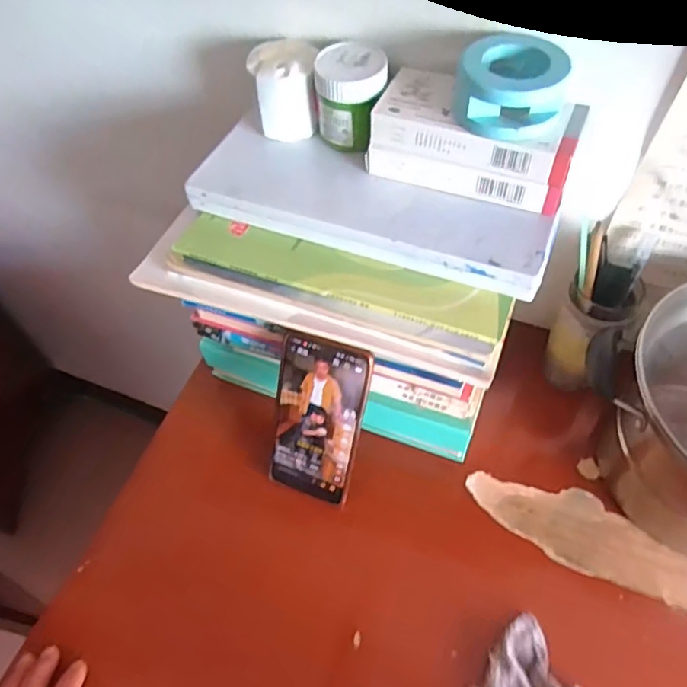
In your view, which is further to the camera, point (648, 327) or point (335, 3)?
point (335, 3)

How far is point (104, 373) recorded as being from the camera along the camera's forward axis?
1614 mm

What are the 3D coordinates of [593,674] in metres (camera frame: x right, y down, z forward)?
(0.193, 0.255, 0.441)

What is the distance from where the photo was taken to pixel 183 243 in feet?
1.476

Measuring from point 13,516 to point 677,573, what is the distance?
1.545 m

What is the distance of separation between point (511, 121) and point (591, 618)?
15.43 inches

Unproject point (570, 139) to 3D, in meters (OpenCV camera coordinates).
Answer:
(0.154, -0.138, 0.387)

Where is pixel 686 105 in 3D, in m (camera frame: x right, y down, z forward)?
(0.239, -0.166, 0.398)

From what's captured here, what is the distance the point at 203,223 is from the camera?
18.27 inches

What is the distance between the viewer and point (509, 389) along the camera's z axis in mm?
704

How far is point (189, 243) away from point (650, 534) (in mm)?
469

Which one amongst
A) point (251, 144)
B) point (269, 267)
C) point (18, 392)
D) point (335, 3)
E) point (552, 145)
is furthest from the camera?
point (18, 392)

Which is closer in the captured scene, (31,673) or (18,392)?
(31,673)

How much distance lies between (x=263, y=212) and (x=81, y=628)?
0.378 meters

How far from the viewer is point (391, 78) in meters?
0.445

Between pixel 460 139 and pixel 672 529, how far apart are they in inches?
15.07

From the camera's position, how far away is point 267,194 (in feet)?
1.578

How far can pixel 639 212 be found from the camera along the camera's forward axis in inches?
18.82

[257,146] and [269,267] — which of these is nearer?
[269,267]

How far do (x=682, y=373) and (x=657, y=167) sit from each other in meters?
0.230

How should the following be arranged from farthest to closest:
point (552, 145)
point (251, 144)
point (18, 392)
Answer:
point (18, 392)
point (251, 144)
point (552, 145)

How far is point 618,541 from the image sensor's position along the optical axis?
0.506 m

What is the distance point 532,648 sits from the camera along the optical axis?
1.482 ft
